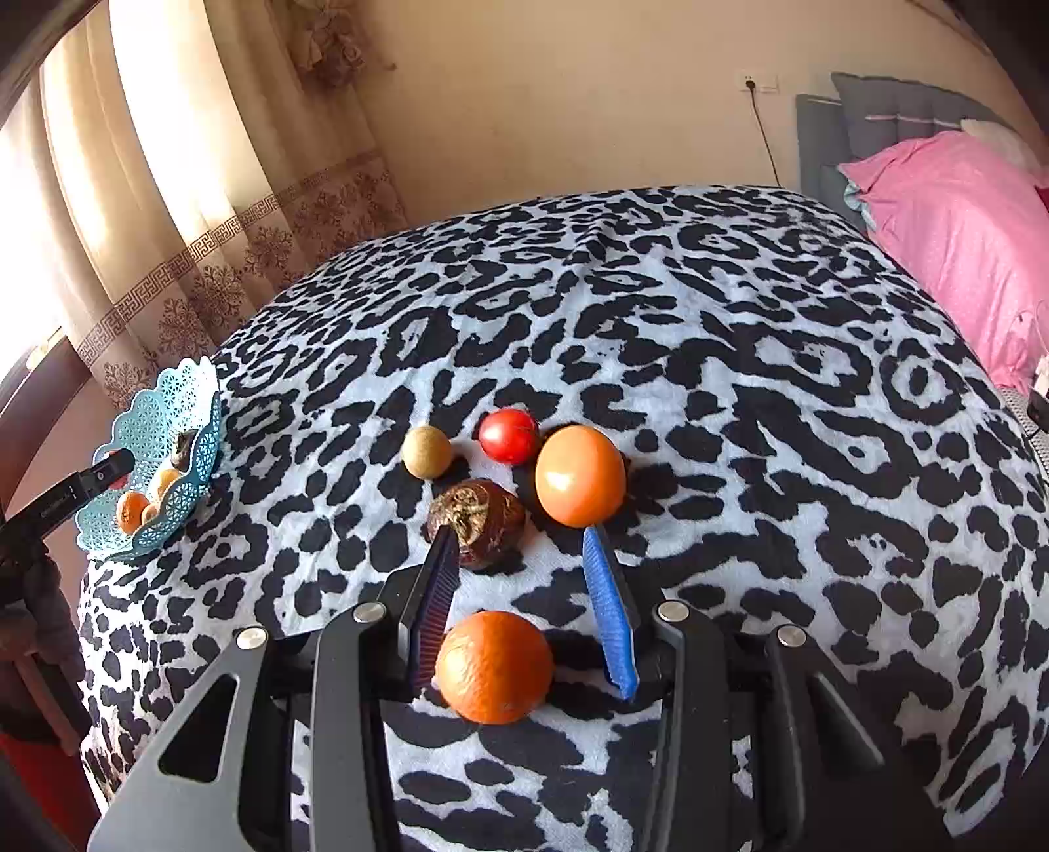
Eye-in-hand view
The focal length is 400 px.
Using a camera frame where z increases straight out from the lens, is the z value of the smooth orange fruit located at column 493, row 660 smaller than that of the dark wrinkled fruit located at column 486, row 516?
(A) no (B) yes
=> B
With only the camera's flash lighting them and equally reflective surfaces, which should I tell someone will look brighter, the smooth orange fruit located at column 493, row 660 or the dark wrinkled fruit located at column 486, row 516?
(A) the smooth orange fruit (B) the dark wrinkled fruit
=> A
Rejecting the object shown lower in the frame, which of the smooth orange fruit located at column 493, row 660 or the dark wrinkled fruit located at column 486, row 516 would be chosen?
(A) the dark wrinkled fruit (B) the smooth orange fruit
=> A
